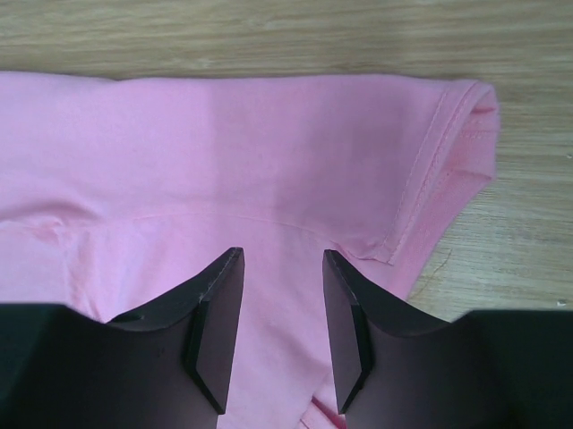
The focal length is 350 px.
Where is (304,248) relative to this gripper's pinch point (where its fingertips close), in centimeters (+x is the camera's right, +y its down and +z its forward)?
(1.2, 0.1, 4.2)

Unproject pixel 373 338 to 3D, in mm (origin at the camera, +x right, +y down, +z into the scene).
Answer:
(16, 23, 63)

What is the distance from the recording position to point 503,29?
0.14 m

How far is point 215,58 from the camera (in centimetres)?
18.4

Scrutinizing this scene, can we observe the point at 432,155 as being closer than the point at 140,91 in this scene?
Yes

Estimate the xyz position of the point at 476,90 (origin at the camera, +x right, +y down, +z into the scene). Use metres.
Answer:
(0.080, -0.052, 0.148)

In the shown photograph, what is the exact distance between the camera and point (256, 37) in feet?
0.57

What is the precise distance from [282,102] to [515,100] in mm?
104

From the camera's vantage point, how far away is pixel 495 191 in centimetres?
15.8

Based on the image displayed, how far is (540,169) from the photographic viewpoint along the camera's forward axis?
0.496ft

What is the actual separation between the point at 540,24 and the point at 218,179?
0.528 feet

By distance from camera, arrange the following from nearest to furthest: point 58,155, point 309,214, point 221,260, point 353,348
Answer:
point 353,348, point 221,260, point 309,214, point 58,155

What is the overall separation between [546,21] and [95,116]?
22.7 cm

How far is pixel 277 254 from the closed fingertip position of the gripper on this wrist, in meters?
0.05

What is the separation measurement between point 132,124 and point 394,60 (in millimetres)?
145

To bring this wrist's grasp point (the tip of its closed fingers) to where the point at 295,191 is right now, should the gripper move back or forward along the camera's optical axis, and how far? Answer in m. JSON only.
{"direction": "forward", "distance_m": 0.036}

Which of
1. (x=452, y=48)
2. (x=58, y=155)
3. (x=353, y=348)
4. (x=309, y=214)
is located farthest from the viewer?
(x=58, y=155)

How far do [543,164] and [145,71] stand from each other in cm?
20.6

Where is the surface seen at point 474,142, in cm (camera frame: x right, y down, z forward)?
(8.3, -3.2, 15.5)

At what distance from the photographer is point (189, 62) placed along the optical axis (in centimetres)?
18.9

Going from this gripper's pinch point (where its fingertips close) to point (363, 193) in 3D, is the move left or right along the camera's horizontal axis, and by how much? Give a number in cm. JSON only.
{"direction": "right", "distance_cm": 4.1}

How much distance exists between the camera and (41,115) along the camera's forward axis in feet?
0.70

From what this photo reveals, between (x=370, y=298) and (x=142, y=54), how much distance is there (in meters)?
0.18

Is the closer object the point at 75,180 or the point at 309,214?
the point at 309,214

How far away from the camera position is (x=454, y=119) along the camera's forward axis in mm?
152

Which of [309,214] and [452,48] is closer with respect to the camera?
[452,48]

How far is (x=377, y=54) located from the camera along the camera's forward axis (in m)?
0.16
